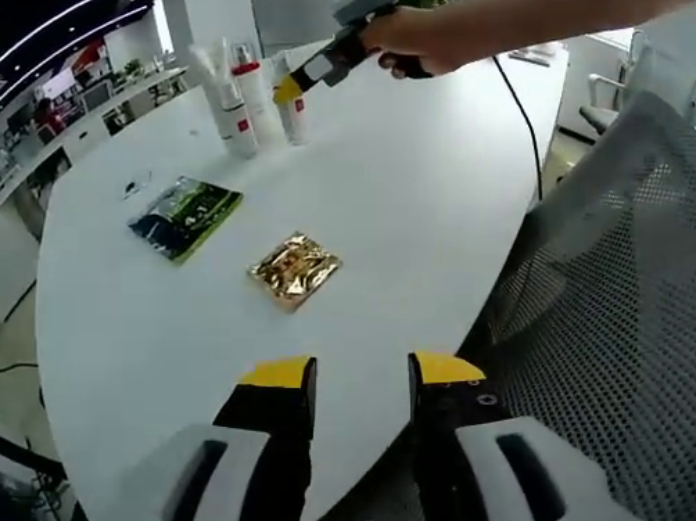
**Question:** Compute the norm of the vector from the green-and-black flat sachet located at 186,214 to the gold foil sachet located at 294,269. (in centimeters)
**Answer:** 18.2cm

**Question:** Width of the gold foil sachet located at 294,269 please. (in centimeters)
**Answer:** 6.1cm

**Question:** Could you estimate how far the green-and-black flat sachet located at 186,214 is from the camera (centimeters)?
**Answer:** 31.9cm

